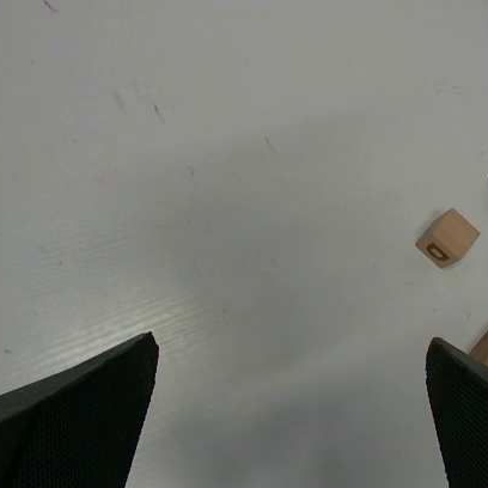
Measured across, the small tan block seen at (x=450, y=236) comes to 0.040m.
